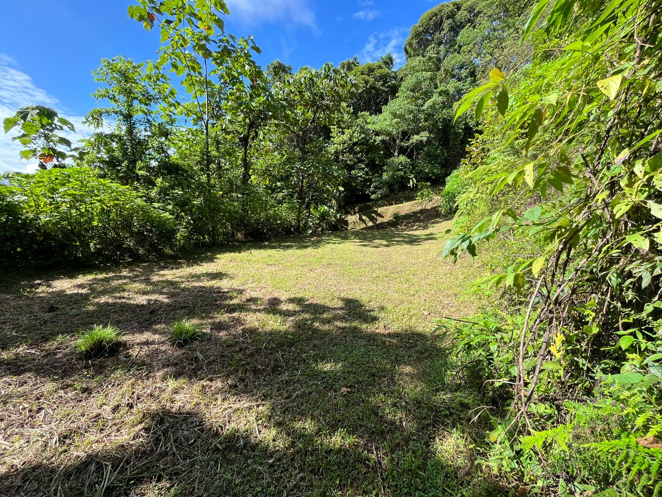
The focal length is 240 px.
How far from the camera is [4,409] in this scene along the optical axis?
135 cm

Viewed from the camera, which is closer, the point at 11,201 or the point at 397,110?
the point at 11,201

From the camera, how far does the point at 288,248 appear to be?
6.04 meters

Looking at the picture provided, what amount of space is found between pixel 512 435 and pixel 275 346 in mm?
1645

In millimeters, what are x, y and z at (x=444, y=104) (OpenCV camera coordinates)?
(6217, -7860, 12945)

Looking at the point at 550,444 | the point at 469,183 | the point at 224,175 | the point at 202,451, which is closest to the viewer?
the point at 550,444

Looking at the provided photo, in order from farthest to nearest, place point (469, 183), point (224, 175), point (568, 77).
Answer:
point (224, 175) → point (469, 183) → point (568, 77)

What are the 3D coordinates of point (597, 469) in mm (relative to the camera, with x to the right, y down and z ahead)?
(983, 817, 873)

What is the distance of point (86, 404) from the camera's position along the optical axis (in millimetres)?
1421

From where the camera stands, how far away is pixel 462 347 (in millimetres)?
1658

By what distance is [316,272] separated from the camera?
13.5 ft

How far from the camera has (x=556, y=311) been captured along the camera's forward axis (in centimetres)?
103

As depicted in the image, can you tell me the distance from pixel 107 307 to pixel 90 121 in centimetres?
524

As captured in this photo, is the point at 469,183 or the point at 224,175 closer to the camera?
the point at 469,183

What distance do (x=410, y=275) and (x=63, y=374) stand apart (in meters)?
3.87

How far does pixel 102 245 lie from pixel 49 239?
603mm

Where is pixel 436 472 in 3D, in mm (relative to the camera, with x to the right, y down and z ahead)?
(511, 1081, 1143)

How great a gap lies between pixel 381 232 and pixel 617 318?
306 inches

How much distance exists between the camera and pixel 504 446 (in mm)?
1153

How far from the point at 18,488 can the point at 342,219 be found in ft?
30.7

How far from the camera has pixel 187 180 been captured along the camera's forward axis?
19.0 ft

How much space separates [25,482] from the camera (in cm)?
104
